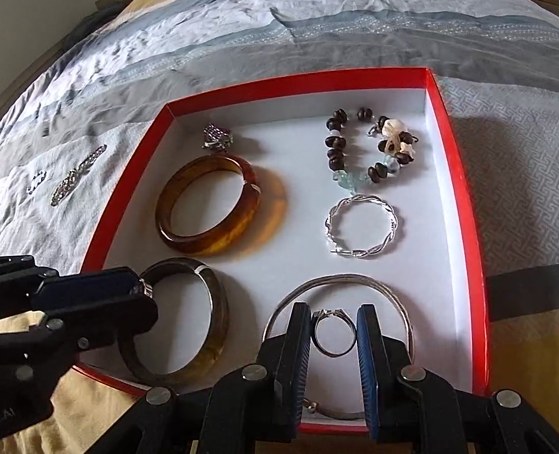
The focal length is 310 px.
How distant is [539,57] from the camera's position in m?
0.23

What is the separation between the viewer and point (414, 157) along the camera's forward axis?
0.18 m

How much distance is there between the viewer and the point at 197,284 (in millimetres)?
175

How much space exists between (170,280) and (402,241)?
13.6 cm

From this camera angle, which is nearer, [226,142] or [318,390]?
[318,390]

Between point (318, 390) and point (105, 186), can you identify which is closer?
point (318, 390)

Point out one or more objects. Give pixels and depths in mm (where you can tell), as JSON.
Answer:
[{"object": "small setting", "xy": [333, 334], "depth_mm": 139}, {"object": "twisted silver hoop", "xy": [362, 226]}, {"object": "beaded bracelet", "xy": [367, 148]}, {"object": "amber bangle", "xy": [204, 237]}, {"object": "thin silver bangle", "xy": [378, 286]}, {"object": "red box", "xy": [459, 171], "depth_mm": 125}]

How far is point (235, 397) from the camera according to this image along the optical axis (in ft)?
0.23

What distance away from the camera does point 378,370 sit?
7.8cm

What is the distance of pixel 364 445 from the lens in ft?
0.33

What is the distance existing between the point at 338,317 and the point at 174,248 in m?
0.11

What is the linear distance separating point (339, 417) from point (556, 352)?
4.12 inches

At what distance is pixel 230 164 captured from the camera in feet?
0.69

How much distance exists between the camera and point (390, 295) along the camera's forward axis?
13.9 cm

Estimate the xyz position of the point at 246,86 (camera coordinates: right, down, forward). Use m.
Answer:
(-0.028, -0.103, 0.215)

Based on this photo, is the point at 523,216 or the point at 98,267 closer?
the point at 523,216

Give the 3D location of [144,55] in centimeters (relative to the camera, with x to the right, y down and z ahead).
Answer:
(-28.8, -34.2, 52.8)

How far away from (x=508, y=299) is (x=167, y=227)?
0.654 feet
